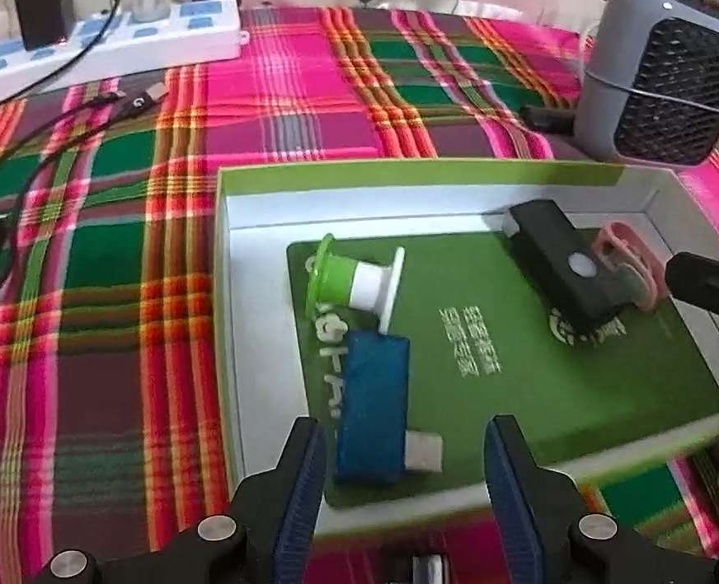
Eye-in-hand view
How far from the camera would you say point 650,131 is? Tell me briefly.

Roughly 10.4 inches from the viewpoint.

What distance separates point 99,322 from point 650,131? Tell me briefly.

Roughly 12.4 inches.

Which of point 352,468 and point 552,286 is the camera farther from? Tell me briefly.

Point 552,286 is farther.

What's the camera depth reading for point 195,179? Tell me briefly.

The camera is 9.7 inches from point 195,179.

